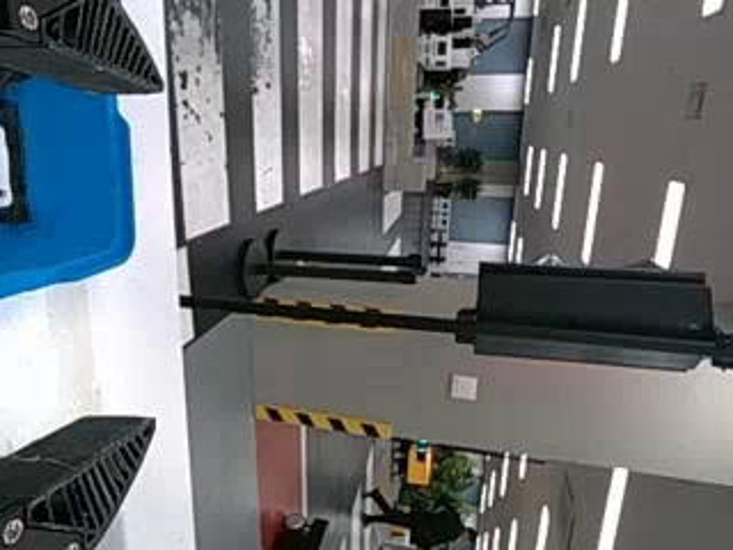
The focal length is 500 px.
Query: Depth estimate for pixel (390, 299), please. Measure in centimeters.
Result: Close to 276.6 centimeters.
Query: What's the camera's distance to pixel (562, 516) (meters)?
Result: Looks like 6.109 meters.
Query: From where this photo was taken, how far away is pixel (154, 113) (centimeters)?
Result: 55.1 centimeters.
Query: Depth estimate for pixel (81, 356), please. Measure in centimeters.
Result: Close to 46.7 centimeters.
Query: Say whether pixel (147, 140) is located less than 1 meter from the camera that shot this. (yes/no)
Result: Yes.
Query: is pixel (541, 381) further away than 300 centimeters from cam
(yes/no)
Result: No.
